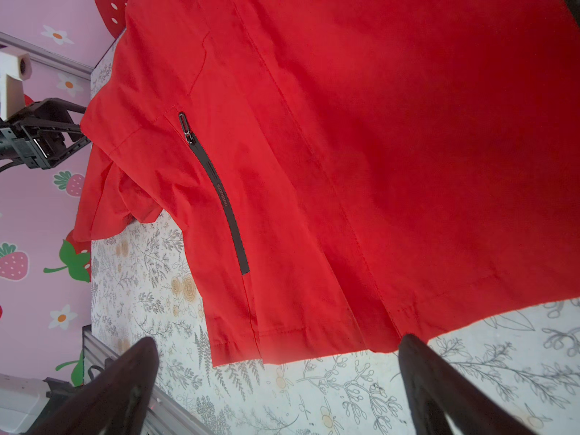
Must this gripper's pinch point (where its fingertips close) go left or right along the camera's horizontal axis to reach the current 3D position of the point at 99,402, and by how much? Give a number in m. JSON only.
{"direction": "left", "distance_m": 0.047}

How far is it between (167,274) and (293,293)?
0.948ft

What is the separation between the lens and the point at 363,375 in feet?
0.721

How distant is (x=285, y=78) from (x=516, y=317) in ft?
0.716

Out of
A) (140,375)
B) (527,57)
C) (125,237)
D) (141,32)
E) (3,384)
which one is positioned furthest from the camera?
(125,237)

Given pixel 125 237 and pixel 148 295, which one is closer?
pixel 148 295

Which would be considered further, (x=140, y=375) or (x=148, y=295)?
(x=148, y=295)

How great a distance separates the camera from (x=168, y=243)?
1.374 feet

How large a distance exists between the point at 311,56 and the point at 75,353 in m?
0.963

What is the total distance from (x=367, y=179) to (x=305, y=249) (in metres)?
0.089

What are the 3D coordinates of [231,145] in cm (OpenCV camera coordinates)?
(-6.9, -7.9, 28.3)

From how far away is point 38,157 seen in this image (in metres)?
0.324

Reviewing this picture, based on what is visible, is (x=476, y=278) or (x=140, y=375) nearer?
(x=140, y=375)

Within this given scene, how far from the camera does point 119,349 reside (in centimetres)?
54.9

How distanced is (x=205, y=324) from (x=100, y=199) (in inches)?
12.03

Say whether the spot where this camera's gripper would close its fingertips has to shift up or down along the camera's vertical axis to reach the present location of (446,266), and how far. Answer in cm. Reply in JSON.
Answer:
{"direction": "up", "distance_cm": 2.0}

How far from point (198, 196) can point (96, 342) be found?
59.9cm

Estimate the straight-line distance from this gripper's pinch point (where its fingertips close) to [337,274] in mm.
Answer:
103

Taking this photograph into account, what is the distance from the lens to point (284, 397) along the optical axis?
0.271 meters

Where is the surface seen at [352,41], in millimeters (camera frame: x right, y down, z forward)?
(43, -115, 171)

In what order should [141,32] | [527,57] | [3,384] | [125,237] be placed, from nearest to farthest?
[527,57] → [141,32] → [3,384] → [125,237]

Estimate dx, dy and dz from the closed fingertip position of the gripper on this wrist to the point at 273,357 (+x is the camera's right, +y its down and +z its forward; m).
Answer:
(-0.012, 0.078, 0.142)

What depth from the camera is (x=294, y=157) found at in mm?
194

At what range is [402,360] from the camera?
0.098 meters

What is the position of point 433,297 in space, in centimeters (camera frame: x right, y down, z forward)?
(9.5, 5.0, 17.0)

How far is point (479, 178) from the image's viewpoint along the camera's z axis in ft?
0.509

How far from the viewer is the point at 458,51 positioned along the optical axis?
0.152 m
